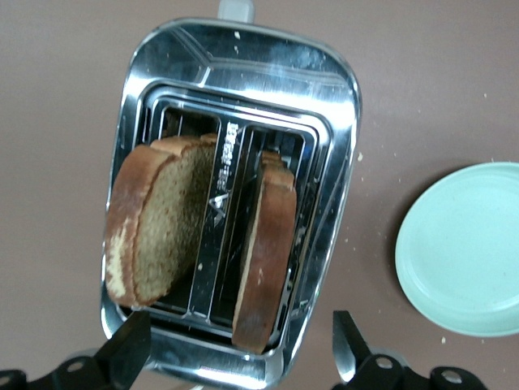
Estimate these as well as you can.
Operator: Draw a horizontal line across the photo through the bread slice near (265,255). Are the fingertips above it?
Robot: No.
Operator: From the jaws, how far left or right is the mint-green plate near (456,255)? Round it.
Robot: 9 in right, roughly.
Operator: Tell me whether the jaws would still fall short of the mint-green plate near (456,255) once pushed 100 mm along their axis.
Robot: Yes
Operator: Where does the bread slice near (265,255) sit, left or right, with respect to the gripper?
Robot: The bread slice near (265,255)? right.
